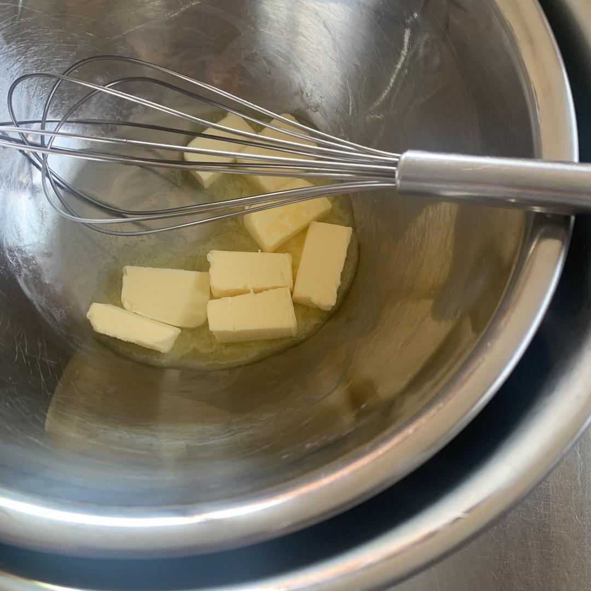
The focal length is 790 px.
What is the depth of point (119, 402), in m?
0.30
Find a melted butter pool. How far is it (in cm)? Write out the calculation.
Pixel: (196, 260)
Endpoints: (109, 347), (353, 226)
Size in the image = sqrt((353 - 109)**2 + (347 - 226)**2) = 272 px
Physical size ~ 11.5 cm
Depth = focal length * physical size / size in the image = 790 * 11.5 / 272 = 33.4 cm
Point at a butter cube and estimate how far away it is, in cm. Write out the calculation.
Pixel: (132, 326)
Endpoints: (87, 312), (174, 341)
Size in the image = sqrt((174 - 87)**2 + (341 - 312)**2) = 92 px
Physical size ~ 3.7 cm
Depth = focal length * physical size / size in the image = 790 * 3.7 / 92 = 31.8 cm
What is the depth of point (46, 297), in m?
0.33
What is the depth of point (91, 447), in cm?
27.0
